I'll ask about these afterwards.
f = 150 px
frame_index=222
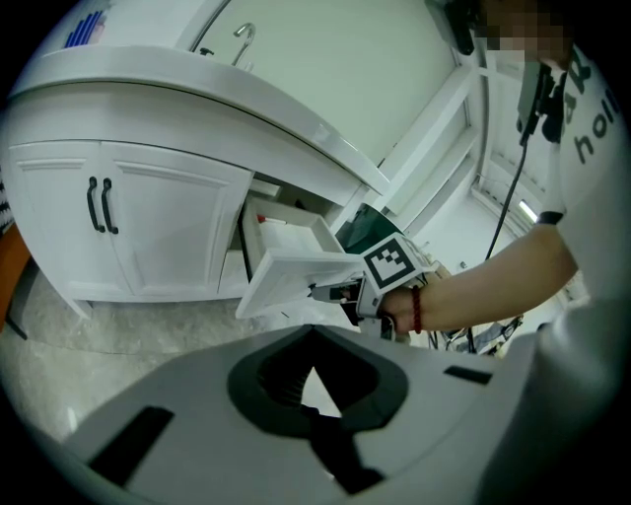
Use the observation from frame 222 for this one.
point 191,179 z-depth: 20.9 centimetres.
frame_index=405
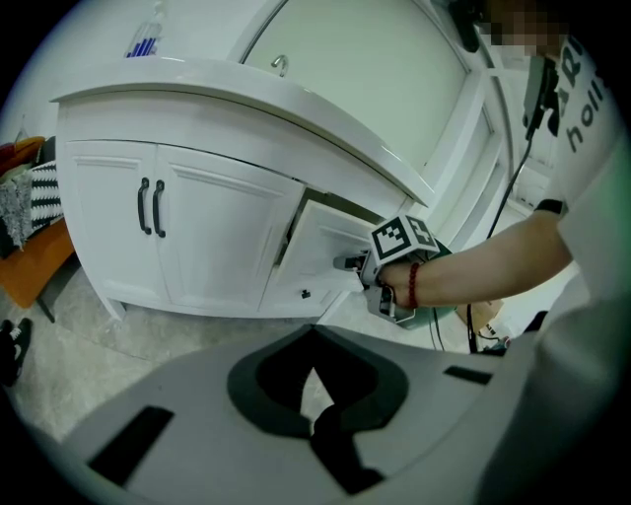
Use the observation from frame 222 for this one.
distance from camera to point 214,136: 18.0 centimetres.
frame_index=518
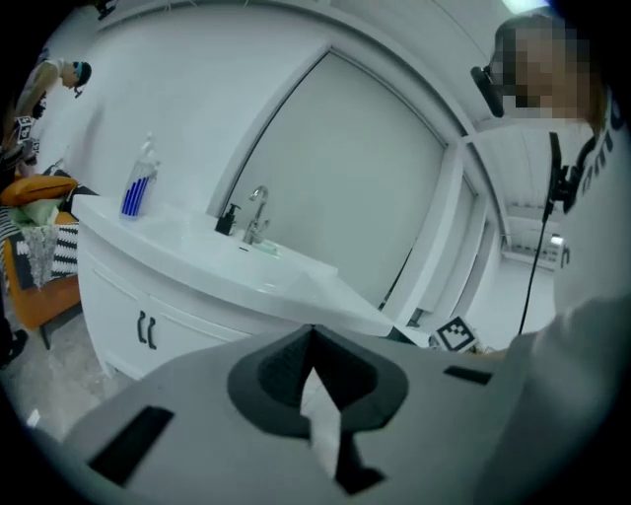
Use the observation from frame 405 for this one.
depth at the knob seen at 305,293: 50.5 centimetres.
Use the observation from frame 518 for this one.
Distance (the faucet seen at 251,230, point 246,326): 44.2 centimetres.
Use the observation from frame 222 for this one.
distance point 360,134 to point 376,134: 17.6 centimetres.
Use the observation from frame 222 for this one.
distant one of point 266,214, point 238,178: Point 266,214.
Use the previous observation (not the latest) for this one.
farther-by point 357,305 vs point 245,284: 63.3 centimetres.
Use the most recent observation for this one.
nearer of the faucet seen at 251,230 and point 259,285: Point 259,285.
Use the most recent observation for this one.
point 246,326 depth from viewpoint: 32.0 centimetres.
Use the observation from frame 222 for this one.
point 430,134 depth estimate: 91.1 centimetres.
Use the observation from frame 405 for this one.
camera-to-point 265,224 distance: 31.6 centimetres.
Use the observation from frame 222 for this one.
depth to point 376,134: 96.6 centimetres.
